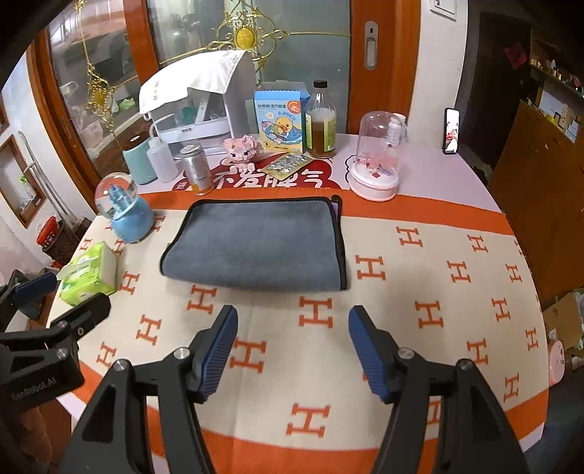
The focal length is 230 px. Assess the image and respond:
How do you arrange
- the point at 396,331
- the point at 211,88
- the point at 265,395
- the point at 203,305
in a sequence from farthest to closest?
the point at 211,88
the point at 203,305
the point at 396,331
the point at 265,395

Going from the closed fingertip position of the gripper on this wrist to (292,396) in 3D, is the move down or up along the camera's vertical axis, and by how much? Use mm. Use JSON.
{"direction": "down", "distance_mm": 146}

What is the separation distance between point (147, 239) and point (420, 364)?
19.61 inches

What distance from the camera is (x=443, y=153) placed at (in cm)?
56.8

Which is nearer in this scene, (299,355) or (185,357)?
(185,357)

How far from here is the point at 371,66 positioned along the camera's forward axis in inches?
17.66

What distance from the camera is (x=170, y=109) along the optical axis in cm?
48.4

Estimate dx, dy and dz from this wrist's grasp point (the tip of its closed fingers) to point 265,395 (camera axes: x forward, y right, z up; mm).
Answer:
(109, -36, -146)

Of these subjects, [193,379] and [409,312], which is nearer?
[193,379]

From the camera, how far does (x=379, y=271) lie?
33.4 centimetres

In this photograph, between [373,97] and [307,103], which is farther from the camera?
[373,97]

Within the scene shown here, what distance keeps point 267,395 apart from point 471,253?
1.432 feet

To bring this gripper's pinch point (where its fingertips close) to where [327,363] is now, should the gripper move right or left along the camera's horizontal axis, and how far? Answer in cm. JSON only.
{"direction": "right", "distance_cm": 4.4}

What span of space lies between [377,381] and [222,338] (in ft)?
0.218

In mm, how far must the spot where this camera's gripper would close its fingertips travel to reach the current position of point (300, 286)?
180

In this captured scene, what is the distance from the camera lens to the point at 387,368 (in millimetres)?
68

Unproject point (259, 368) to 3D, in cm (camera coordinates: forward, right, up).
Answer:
(25.9, -4.4, -15.4)

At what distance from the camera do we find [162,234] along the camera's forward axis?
0.410 metres

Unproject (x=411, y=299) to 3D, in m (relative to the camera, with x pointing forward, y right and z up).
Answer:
(0.302, 0.181, -0.074)

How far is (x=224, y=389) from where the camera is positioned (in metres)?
0.242

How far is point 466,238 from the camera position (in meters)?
0.360

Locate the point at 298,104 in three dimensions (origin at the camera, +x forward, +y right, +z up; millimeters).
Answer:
(437, 12, 337)

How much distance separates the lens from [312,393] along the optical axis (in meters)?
0.237

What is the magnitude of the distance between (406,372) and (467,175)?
2.305 feet

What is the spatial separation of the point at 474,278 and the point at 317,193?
0.358m

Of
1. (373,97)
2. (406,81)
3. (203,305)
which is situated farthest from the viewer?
(373,97)

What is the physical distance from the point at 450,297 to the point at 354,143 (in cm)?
49.0
